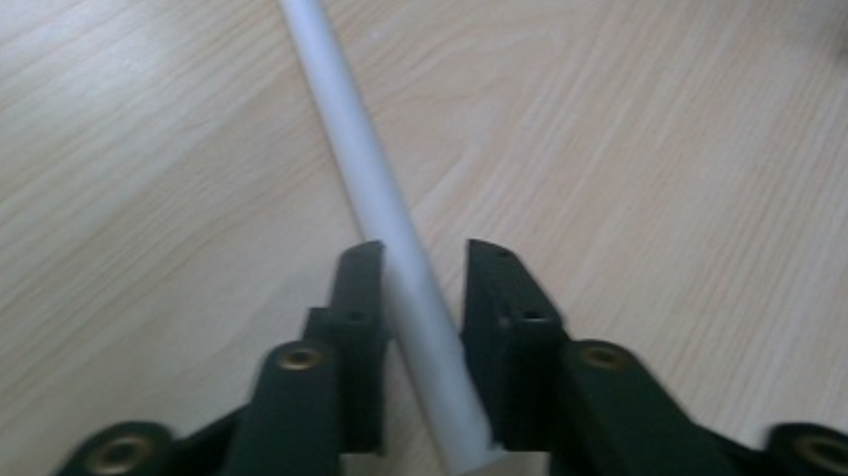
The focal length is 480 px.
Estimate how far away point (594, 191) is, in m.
0.131
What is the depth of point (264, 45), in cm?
15.4
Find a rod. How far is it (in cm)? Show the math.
Location: (375, 195)
Edge pixels: (360, 234), (408, 216)
Size in pixels = √((408 − 360)² + (234 − 216)²) = 51 px
Physical size ≈ 1.3 cm
Distance from the camera = focal length × physical size / size in pixels = 480 × 1.3 / 51 = 12.2 cm
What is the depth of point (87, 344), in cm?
11.2
